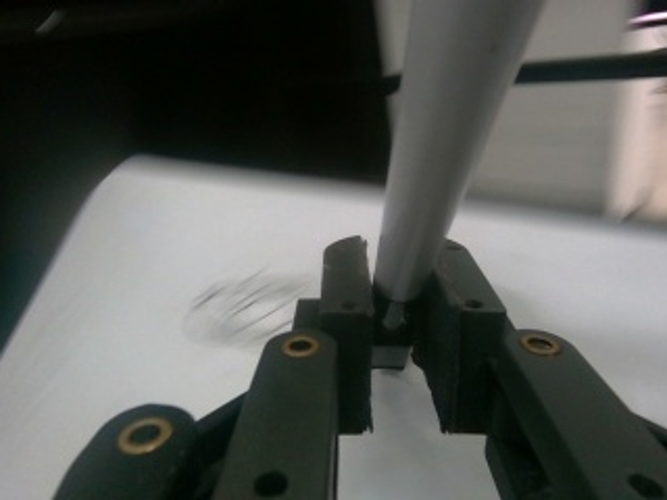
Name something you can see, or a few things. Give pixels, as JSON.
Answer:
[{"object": "grey marker", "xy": [447, 136]}]

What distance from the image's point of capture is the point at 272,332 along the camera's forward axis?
0.15m

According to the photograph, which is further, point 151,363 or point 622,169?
point 622,169

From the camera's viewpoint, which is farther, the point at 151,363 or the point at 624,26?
the point at 624,26

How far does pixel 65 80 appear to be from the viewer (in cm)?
78.9

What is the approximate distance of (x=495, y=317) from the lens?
0.07 m

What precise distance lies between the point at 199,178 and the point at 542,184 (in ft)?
4.48

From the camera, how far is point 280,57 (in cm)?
111.4

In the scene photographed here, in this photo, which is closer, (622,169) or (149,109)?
(149,109)

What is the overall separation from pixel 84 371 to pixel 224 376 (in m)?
0.09

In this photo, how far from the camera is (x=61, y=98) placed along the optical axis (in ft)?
2.58

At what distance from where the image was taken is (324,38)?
3.892 feet

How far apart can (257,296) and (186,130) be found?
90.2 cm

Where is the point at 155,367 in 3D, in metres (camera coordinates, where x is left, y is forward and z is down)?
(0.069, 0.179, 0.046)

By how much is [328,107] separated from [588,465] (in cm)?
127.3

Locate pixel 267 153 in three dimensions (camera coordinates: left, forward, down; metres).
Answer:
(0.164, 1.154, -0.245)

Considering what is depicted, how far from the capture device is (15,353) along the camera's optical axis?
0.826 ft

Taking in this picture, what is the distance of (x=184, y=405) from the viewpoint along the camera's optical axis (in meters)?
0.16
